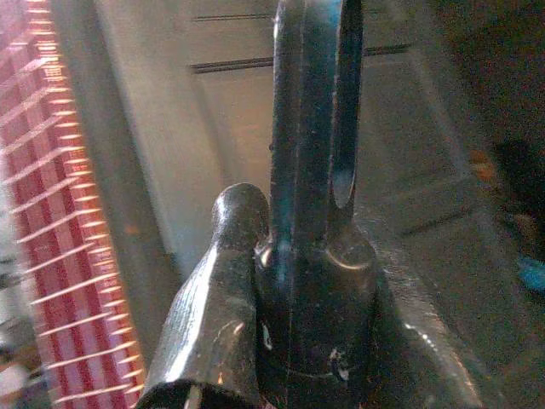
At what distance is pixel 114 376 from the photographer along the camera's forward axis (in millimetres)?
489

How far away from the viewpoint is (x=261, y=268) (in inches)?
2.49

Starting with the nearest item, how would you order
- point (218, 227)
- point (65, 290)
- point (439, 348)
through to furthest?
1. point (439, 348)
2. point (218, 227)
3. point (65, 290)

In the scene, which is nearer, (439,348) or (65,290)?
(439,348)

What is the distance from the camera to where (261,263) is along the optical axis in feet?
0.207

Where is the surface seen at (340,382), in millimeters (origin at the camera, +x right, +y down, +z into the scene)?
(12, 32, 63)

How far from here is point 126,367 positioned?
0.485 metres

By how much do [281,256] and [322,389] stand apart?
2.6cm

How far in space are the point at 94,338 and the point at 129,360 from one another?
0.071 meters

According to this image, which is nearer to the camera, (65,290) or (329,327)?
(329,327)

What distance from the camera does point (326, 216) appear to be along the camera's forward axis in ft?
0.186

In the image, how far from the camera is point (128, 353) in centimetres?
49.1

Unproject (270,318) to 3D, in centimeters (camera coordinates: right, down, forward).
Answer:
(-0.1, 2.1, 6.3)

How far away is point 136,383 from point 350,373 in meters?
0.510

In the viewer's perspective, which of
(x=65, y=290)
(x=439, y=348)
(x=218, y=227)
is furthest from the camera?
(x=65, y=290)

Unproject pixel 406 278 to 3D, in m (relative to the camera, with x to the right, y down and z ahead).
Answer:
(0.023, 0.013, 0.062)

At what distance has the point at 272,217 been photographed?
0.198ft

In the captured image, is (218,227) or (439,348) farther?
(218,227)

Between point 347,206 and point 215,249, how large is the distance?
2.7 centimetres

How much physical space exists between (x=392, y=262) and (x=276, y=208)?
2.5 centimetres

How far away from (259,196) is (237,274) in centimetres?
3.8

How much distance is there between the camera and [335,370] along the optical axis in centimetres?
6.2

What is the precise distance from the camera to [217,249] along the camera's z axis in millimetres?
68
